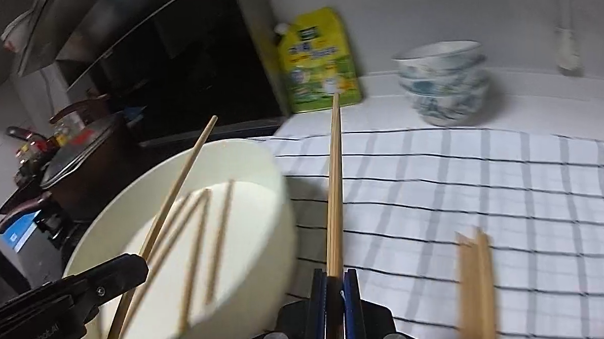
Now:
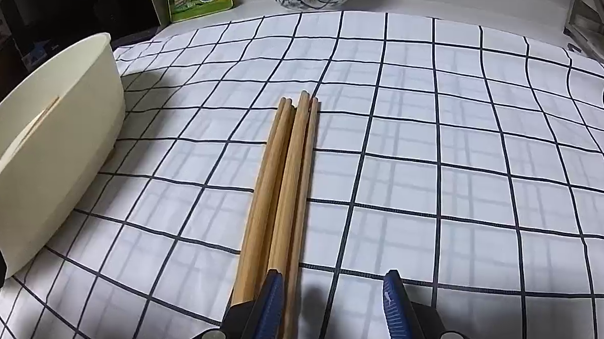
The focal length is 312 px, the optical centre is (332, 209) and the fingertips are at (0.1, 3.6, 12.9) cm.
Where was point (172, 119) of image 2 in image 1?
[351, 244]
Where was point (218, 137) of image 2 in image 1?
[409, 272]
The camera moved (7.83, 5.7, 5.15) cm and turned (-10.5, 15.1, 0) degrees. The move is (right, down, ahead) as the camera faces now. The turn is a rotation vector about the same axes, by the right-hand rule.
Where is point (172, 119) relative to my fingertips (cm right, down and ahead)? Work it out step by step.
Match in image 1: (351, 244)
Lens distortion: too large to triangulate
Depth by eye: about 23.3 cm
Right of the camera: about -13.7 cm
Down from the camera: about -7.7 cm
Offset = (right, down, depth) - fingertips = (-13.7, -7.7, 23.3) - (0.1, 3.6, 12.9) = (-13.8, -11.3, 10.4) cm
Is that point where the fingertips would close? no
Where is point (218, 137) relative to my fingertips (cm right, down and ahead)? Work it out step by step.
Match in image 1: (409, 272)
Lens distortion: too large to triangulate
Depth by eye: about 21.1 cm
Right of the camera: about -8.2 cm
Down from the camera: about -5.2 cm
Offset = (right, down, depth) - fingertips = (-8.2, -5.2, 21.1) - (0.1, 3.6, 12.9) = (-8.3, -8.8, 8.2) cm
Is that point where the fingertips would close? no
